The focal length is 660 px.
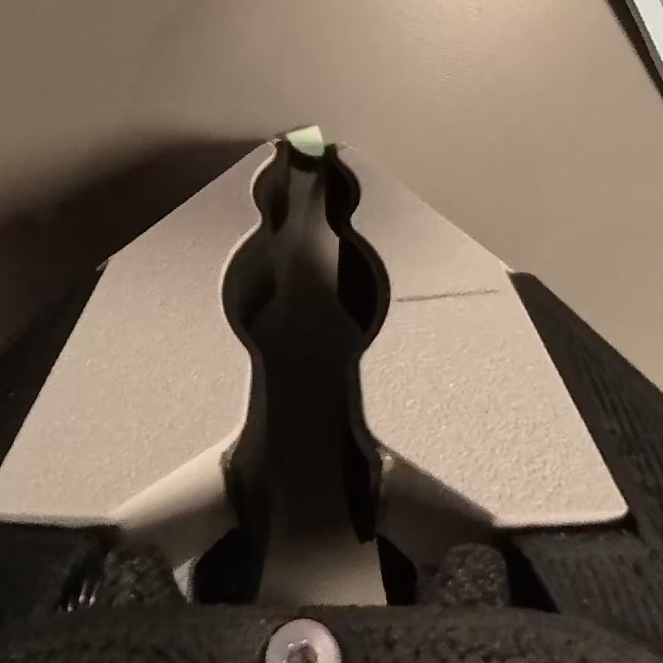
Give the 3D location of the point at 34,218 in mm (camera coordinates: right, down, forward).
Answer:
(-69, -27, 147)

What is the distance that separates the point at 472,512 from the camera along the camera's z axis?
0.070m

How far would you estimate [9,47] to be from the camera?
0.151 m

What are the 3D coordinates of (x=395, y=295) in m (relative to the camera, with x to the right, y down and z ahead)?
(0.009, -0.006, 0.093)

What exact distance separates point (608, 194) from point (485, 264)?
0.235ft

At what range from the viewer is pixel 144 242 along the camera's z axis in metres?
0.101

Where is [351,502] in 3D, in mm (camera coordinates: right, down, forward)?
(4, 32, 142)

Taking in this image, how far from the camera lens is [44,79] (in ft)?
0.493

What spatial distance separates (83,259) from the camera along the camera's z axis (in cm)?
14.6

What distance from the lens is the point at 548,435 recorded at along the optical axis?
7.7 centimetres

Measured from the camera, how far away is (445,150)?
15.2cm

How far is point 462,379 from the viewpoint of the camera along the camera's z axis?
0.269ft

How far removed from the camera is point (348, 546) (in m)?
0.142
